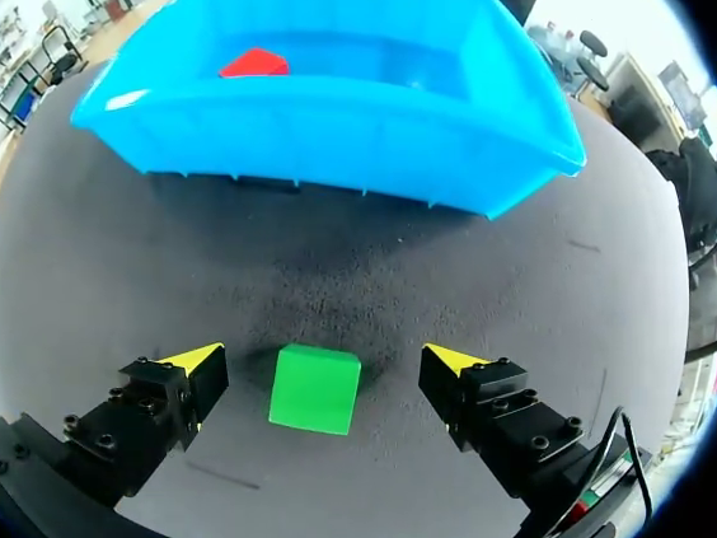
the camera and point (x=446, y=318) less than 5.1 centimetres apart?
No
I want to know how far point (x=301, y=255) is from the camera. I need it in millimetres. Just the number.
125
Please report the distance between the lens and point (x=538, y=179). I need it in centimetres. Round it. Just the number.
9
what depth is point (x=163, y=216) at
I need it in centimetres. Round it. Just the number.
12
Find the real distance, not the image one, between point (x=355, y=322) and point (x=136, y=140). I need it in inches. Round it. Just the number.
5
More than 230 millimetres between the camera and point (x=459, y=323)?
No
